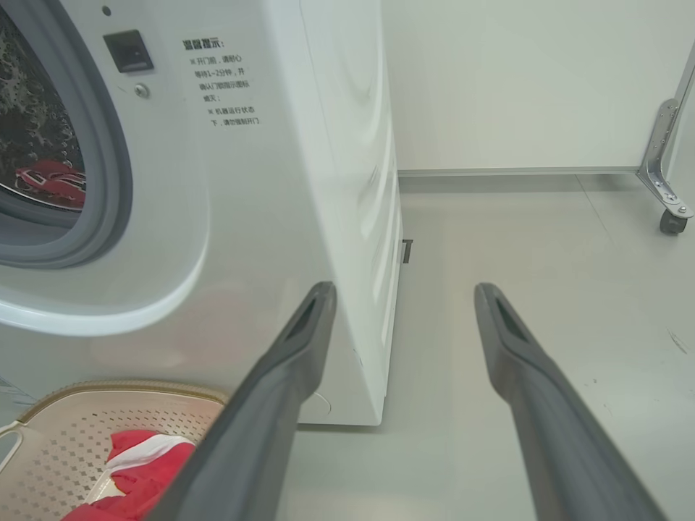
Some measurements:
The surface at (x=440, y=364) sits 20.7 inches from the camera.
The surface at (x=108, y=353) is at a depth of 16.1 inches.
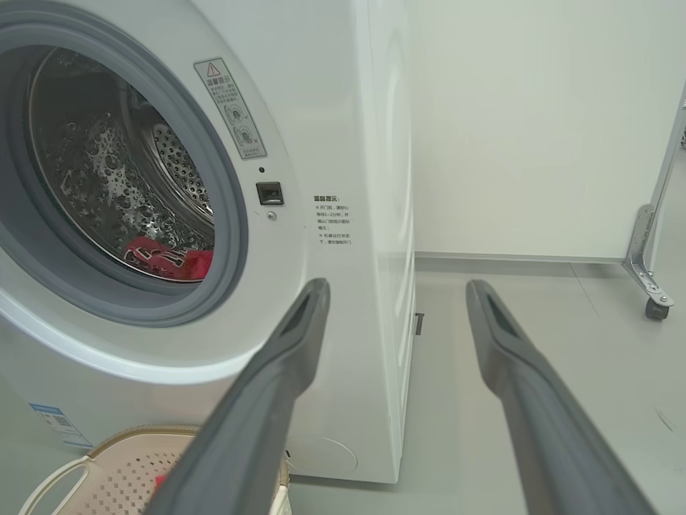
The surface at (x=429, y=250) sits 37.9 inches from the camera.
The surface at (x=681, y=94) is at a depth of 24.5 inches.
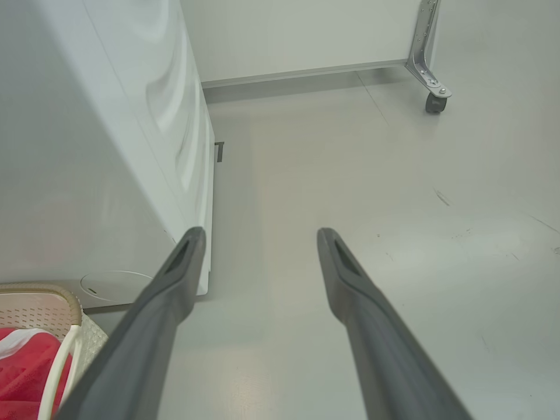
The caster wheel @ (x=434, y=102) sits 29.2 inches from the camera.
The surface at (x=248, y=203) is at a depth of 22.8 inches.
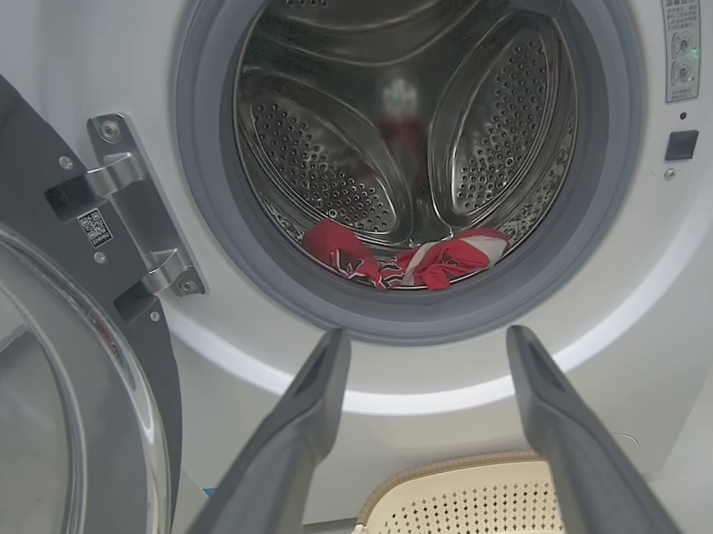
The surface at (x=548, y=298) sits 13.1 inches from the camera.
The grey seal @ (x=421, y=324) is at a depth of 14.0 inches.
